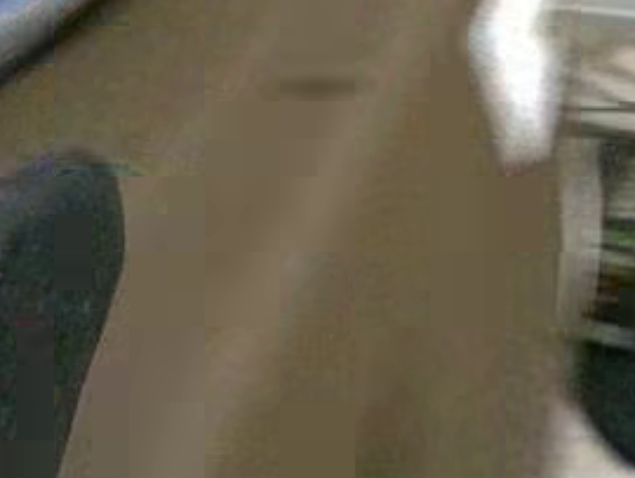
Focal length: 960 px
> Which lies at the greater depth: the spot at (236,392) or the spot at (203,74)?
the spot at (203,74)
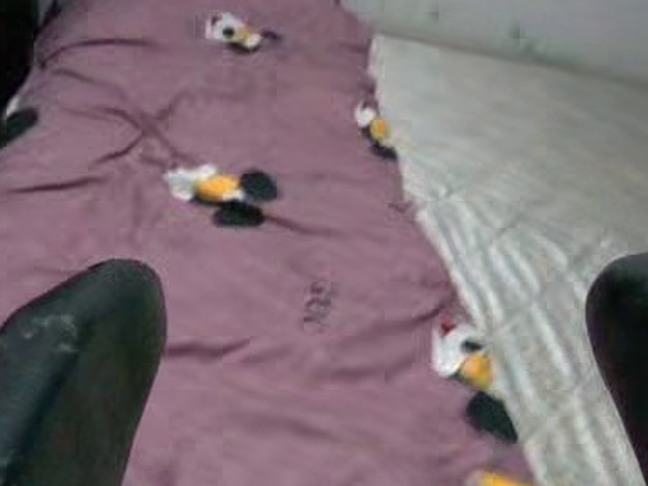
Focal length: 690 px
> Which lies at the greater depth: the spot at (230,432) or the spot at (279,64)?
the spot at (279,64)
